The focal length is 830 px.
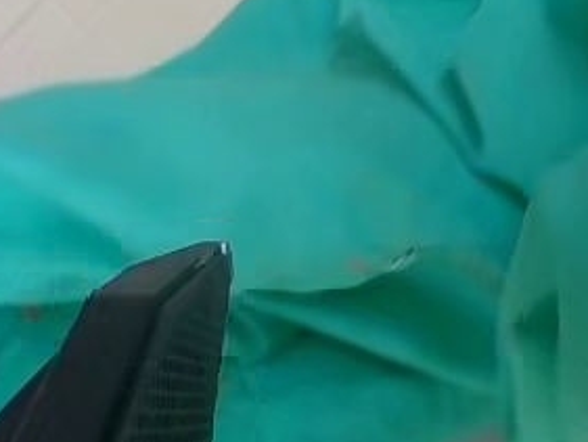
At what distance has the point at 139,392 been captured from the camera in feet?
0.24

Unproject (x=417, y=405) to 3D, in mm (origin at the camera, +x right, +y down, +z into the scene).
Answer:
(25, 36, 161)

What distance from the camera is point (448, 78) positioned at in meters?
0.18

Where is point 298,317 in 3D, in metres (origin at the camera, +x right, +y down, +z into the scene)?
(0.001, 0.019, 0.163)

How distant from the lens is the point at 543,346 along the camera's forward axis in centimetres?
9.1

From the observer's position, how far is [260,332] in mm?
168

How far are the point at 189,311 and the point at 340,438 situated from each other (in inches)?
3.30

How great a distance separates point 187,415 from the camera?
86 millimetres

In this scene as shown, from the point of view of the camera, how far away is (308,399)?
0.17 m

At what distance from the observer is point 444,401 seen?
160mm

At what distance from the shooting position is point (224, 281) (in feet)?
0.33

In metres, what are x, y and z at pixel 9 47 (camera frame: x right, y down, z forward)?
(-0.088, -0.054, 0.264)

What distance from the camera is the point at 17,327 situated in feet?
0.56
